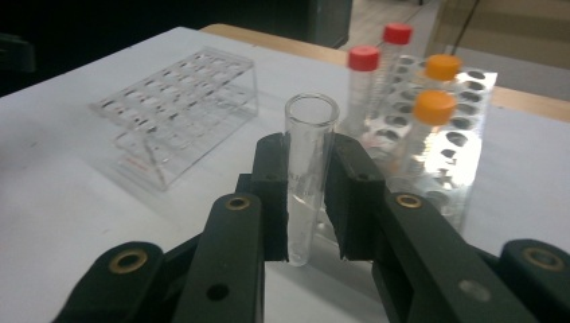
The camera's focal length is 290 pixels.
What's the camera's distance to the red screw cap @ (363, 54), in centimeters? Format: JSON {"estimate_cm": 18.8}
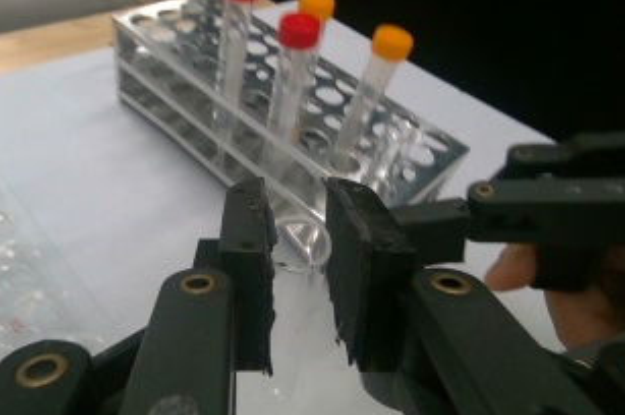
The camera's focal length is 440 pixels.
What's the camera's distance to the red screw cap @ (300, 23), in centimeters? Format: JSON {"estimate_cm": 21.3}
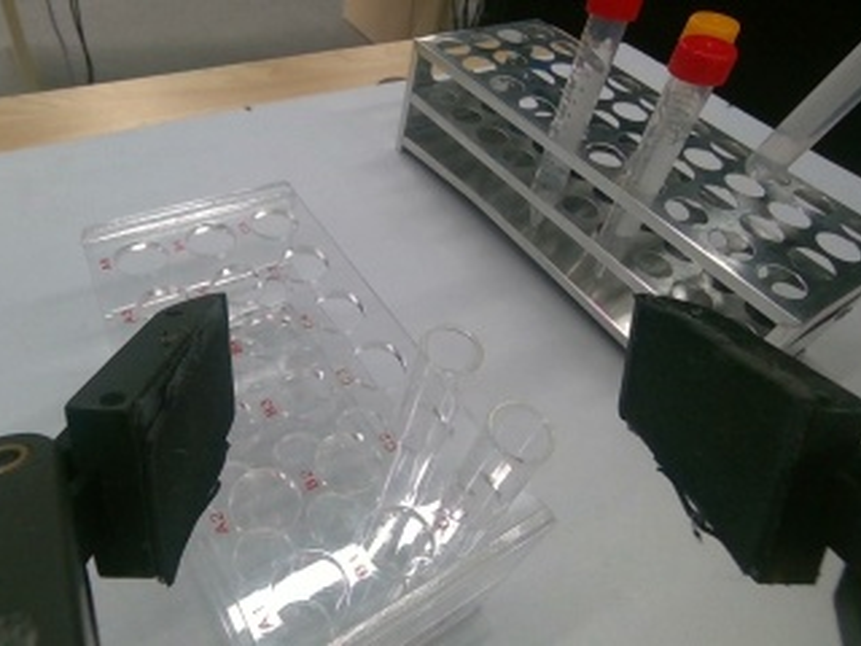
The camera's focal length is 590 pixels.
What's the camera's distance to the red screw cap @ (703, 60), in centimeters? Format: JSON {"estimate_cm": 21.0}
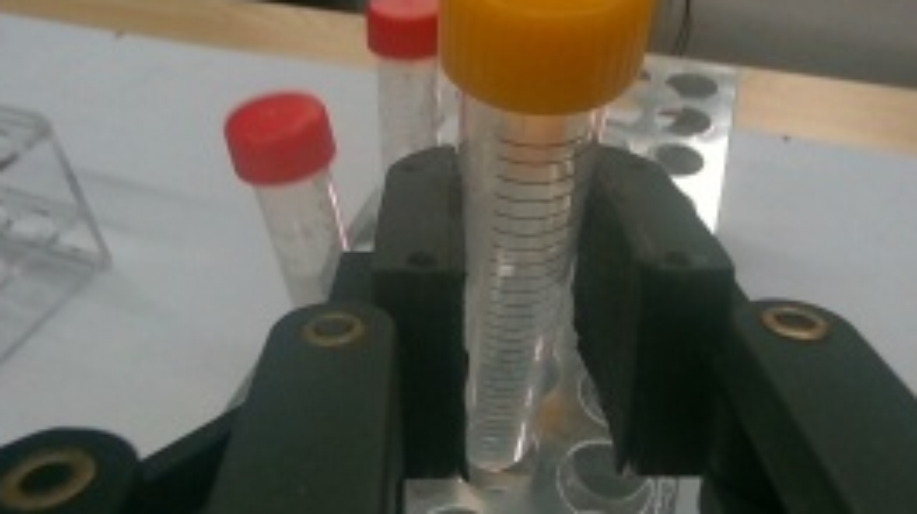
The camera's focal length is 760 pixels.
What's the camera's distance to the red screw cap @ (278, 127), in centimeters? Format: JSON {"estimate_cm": 15.0}
